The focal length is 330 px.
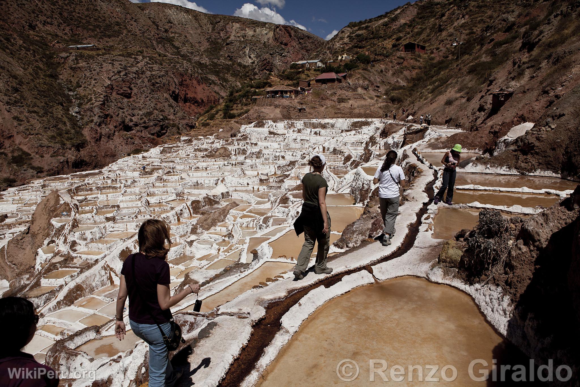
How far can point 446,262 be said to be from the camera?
12.1 feet

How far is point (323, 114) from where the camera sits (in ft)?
120

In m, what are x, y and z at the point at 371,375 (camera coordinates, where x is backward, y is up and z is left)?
(-2.35, -1.31, -0.59)

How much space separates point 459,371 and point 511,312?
0.78 metres

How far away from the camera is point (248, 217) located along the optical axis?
12.1m

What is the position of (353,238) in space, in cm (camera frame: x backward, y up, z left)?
(-591, -81, -115)

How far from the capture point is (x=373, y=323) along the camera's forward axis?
9.62ft

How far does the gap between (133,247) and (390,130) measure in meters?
16.9

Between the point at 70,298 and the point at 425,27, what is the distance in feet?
190

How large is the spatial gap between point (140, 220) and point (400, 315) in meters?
12.3

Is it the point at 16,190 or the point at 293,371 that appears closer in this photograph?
the point at 293,371

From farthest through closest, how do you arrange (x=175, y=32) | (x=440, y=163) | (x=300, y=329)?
1. (x=175, y=32)
2. (x=440, y=163)
3. (x=300, y=329)

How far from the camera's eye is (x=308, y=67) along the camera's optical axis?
53188mm

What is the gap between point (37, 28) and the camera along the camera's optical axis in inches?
1966

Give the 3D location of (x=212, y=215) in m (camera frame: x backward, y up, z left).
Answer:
(-13.11, -0.89, 3.11)

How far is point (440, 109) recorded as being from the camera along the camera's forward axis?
2209 centimetres

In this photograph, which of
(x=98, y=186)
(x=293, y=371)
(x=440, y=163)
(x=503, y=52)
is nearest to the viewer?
(x=293, y=371)

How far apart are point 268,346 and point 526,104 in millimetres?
12099

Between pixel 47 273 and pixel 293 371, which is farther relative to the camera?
pixel 47 273

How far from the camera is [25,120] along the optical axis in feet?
108

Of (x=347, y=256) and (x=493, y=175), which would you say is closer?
(x=347, y=256)

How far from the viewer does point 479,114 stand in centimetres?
1612

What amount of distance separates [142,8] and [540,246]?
89.3 meters
